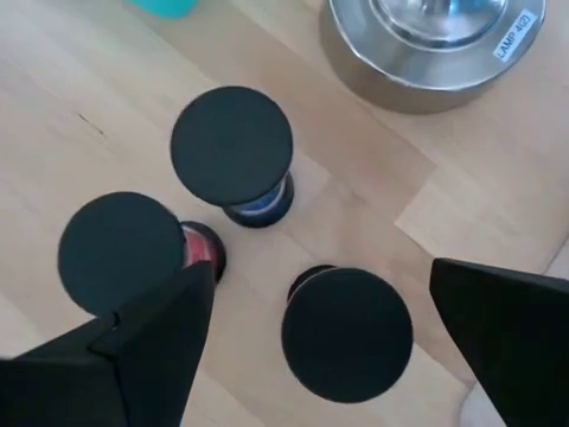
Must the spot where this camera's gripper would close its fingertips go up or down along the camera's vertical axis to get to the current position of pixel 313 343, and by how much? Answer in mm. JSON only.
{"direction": "down", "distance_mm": 27}

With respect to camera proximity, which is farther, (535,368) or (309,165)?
(309,165)

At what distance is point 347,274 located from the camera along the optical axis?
138 millimetres

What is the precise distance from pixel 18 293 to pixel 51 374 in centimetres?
23.8

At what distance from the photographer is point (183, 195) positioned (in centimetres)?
24.4

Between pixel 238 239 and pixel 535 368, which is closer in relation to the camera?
pixel 535 368

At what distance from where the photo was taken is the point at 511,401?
7.6 cm

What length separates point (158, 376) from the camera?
0.240ft

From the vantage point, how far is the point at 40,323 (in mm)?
237

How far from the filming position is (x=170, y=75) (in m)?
0.254

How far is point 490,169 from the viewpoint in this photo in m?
0.239

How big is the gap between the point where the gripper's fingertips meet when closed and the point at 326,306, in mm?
32

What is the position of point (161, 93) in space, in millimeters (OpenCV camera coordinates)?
(-80, -79, 253)

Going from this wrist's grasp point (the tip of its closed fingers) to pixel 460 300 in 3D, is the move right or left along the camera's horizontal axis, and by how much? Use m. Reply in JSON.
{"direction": "right", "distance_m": 0.030}

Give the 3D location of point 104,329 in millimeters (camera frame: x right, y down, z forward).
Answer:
(-31, 20, 67)

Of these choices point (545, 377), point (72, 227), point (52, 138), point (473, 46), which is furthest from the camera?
point (52, 138)

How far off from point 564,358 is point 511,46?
208mm

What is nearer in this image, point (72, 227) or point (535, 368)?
point (535, 368)

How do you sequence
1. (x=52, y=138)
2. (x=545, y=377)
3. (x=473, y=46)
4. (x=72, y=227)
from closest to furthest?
(x=545, y=377)
(x=72, y=227)
(x=473, y=46)
(x=52, y=138)

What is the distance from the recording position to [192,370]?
0.090 m

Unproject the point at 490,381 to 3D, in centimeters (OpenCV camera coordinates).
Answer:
(4.5, 3.6, 8.2)

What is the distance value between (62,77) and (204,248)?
15.7 centimetres

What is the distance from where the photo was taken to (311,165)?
244 mm

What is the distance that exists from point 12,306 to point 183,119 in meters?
0.183

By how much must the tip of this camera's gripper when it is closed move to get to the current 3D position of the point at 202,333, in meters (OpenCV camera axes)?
(-0.033, 0.012, -0.013)

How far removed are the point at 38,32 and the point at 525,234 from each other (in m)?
0.344

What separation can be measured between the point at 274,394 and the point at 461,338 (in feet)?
0.533
